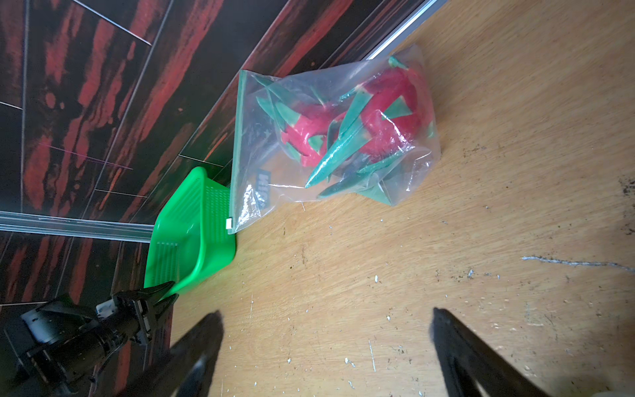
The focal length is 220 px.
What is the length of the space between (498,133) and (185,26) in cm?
42.6

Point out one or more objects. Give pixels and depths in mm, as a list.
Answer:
- green perforated basket (191,241): 695 mm

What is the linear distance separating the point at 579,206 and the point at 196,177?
0.636m

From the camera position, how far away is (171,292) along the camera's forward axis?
1.619ft

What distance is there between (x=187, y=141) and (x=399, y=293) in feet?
1.677

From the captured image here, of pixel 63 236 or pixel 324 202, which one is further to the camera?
pixel 63 236

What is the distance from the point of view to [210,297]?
58.2 centimetres

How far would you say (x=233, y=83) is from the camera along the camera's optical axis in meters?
0.405

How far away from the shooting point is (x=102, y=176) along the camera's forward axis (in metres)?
0.538

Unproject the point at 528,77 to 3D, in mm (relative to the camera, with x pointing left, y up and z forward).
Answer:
(-221, 119, 237)

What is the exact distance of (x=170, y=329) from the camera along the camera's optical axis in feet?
2.501

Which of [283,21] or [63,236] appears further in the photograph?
[63,236]

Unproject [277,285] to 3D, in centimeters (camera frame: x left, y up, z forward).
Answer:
(8.4, -15.8, 42.4)

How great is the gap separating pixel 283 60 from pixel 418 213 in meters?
0.329

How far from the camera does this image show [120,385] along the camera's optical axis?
0.635 metres

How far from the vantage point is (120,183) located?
572 mm

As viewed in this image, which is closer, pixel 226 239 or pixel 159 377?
pixel 159 377

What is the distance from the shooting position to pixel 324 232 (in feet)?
1.233
